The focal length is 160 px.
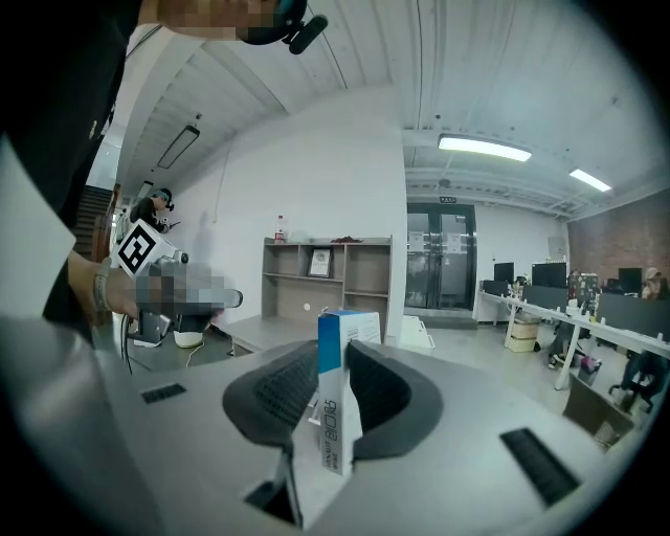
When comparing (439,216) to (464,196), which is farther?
(439,216)

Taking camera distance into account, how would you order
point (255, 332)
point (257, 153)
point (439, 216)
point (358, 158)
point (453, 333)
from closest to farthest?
point (255, 332) < point (358, 158) < point (257, 153) < point (453, 333) < point (439, 216)

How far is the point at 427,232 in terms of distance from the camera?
3165mm

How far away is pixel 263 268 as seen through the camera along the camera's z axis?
109.6 cm

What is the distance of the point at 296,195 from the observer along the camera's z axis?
1.162 meters

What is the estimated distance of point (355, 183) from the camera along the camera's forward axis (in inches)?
39.54

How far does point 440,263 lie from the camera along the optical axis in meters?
3.066

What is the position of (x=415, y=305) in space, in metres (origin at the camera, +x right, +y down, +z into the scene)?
(1.781, 0.852, 3.206)

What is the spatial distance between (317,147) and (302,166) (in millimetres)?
214

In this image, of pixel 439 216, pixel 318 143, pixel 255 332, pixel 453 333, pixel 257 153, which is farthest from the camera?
pixel 439 216

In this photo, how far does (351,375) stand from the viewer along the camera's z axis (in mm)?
97

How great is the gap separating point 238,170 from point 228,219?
584mm

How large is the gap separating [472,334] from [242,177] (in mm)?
4117

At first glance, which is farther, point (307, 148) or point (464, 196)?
point (464, 196)

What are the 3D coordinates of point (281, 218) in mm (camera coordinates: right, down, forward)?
(-404, -368, 1145)

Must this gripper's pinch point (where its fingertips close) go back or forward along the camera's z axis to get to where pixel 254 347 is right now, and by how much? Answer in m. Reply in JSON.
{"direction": "forward", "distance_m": 0.599}

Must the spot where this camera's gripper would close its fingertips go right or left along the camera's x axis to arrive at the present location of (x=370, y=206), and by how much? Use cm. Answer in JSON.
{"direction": "right", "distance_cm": 23.9}

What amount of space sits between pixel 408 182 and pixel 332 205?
2.451 m

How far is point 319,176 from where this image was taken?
1.096 m

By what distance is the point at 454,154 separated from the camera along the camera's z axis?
164.9cm

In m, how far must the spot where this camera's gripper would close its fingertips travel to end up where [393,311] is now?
0.911

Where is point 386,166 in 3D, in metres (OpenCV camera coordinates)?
(0.356, -0.671, 0.936)

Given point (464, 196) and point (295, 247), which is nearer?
point (295, 247)

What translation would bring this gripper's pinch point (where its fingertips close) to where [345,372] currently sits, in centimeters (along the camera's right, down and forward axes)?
(1.5, 2.1, -0.8)

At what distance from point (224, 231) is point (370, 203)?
4.908ft

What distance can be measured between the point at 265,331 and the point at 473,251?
13.167 feet

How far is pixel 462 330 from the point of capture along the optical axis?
7.903 ft
